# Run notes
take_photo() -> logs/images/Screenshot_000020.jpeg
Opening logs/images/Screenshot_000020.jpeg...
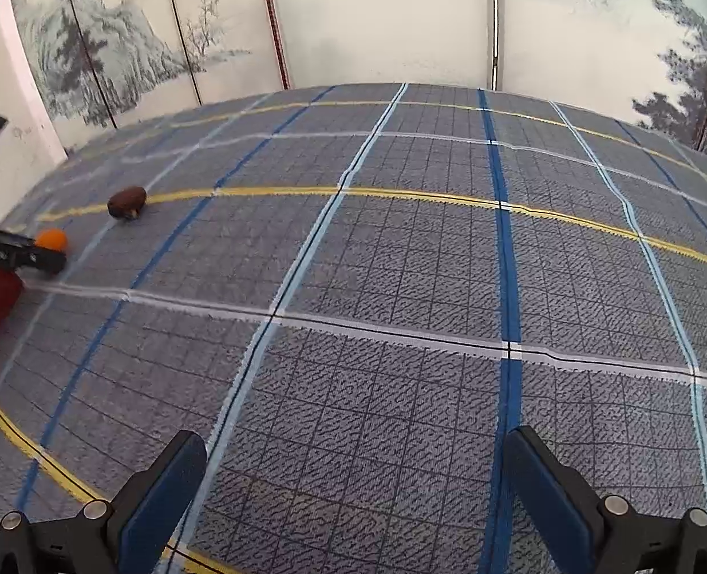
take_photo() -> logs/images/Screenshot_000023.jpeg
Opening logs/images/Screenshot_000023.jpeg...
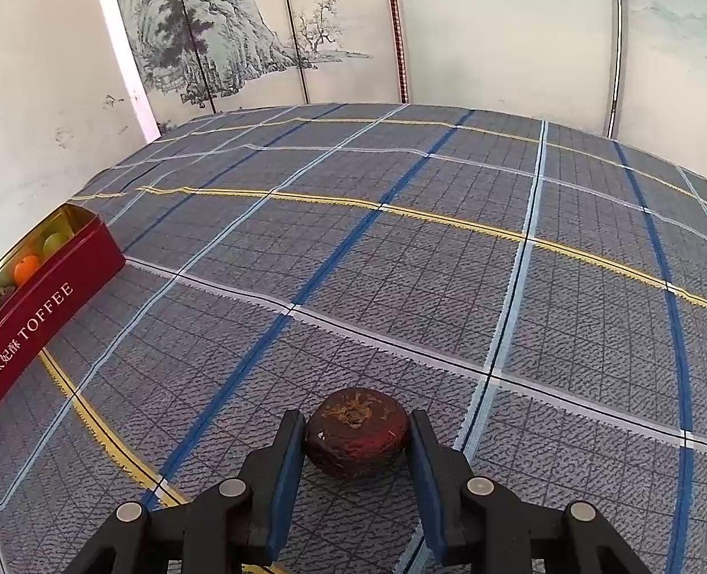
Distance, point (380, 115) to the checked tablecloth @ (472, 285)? 358 millimeters.
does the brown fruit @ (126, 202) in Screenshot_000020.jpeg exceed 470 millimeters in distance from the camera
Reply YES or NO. NO.
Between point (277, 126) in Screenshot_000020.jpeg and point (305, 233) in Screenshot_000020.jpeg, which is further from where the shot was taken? Point (277, 126) in Screenshot_000020.jpeg.
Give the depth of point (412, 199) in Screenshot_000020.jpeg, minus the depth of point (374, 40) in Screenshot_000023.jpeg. -531 millimeters.
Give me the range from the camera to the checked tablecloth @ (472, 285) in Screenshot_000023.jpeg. 179 millimeters.
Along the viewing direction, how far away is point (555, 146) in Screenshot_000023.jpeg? 327 millimeters.
